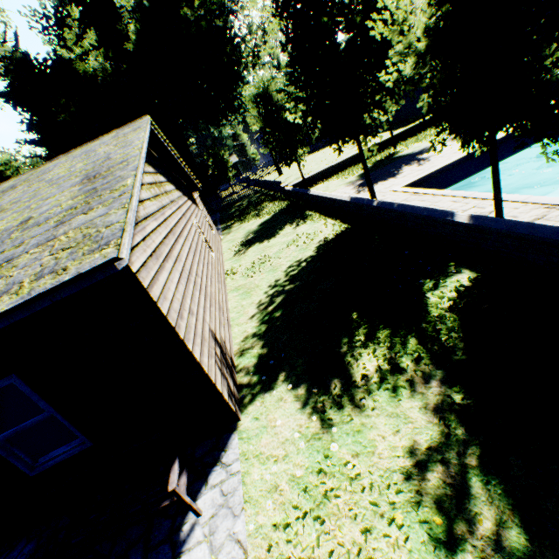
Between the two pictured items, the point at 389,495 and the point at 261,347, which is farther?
the point at 261,347

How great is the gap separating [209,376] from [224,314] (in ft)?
11.2

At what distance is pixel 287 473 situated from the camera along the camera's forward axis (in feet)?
12.3

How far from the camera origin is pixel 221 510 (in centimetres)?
368

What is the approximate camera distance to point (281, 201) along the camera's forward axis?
21516 mm

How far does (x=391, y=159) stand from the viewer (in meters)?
18.0

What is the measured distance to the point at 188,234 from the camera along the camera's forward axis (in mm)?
8305

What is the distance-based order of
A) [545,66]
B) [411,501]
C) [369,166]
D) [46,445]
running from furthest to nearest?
[369,166], [46,445], [545,66], [411,501]

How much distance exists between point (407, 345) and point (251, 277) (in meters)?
6.61

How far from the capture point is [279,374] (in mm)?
5414

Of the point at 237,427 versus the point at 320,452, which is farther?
the point at 237,427

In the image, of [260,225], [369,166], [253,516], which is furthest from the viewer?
[369,166]

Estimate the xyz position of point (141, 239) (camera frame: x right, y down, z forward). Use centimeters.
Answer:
(-218, -63, 443)

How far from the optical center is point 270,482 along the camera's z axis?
3.73m

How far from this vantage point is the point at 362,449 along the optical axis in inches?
142

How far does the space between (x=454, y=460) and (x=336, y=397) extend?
1.69 meters

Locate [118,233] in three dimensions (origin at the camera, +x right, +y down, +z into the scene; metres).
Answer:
(-1.30, -0.37, 2.25)

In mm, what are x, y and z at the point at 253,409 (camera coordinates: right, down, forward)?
(-455, 2289, 4934)

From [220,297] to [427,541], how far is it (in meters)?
6.85

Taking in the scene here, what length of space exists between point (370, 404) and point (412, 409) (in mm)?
564

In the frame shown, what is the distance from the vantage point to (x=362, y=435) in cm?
376

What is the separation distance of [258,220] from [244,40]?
22.8 m

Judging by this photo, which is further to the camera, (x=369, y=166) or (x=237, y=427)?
(x=369, y=166)
